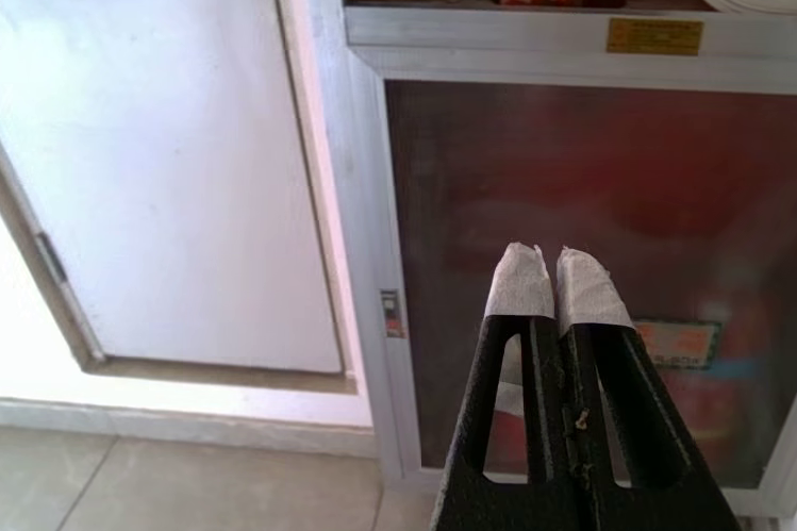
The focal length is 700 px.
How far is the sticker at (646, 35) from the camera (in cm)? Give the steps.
Actual size ≈ 9.2 cm
Edges: (608, 35), (700, 37)
Size in the image = √((700 − 608)² + (37 − 35)²) = 92 px
Distance from the camera = focal length × actual size ÷ size in the image = 700 × 9.2 ÷ 92 = 70.0 cm
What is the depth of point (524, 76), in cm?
73.4
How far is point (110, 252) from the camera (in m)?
1.241
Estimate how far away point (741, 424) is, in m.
1.044
